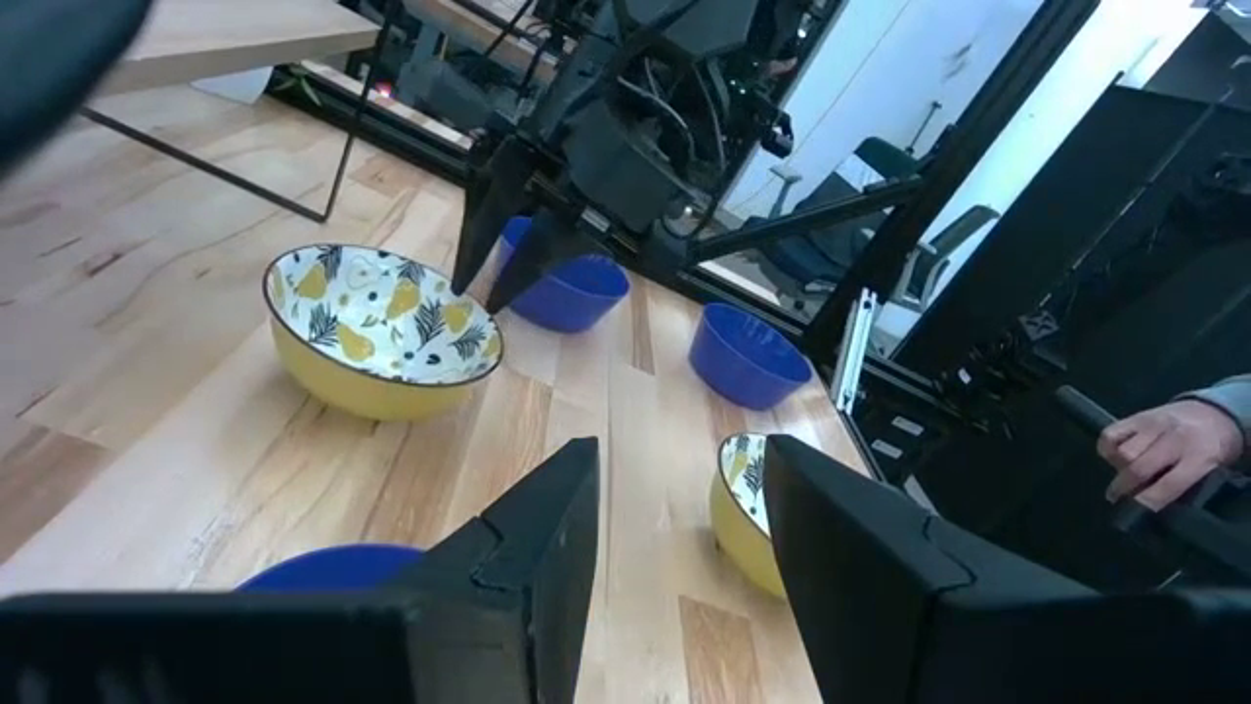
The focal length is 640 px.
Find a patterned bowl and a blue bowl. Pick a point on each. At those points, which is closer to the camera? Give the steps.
Patterned bowl: at (388, 343), depth ≈ 36.9 cm
Blue bowl: at (575, 294), depth ≈ 49.7 cm
Depths: 36.9 < 49.7
Answer: patterned bowl
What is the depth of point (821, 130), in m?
3.940
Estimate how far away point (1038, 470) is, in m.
2.283
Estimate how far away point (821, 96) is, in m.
3.857
